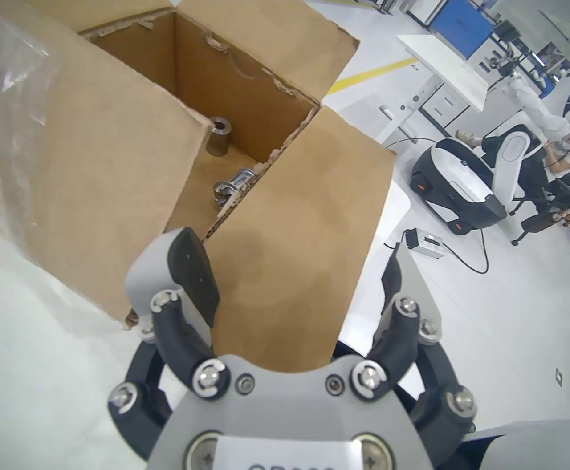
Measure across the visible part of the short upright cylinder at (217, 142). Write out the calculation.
Physical size ≈ 6.2 cm
Endpoints: (215, 156), (222, 118)
Size in pixels = √((222 - 215)² + (156 - 118)²) = 39 px
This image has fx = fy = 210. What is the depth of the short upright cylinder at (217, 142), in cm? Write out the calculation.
Distance = focal length · physical size / size in pixels = 210 · 6.2 / 39 = 33.4 cm
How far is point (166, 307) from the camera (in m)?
0.075
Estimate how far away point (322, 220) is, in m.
0.197
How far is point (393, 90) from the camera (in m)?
2.295
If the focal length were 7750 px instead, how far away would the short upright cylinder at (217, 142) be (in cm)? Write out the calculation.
Distance = focal length · physical size / size in pixels = 7750 · 6.2 / 39 = 1232.1 cm
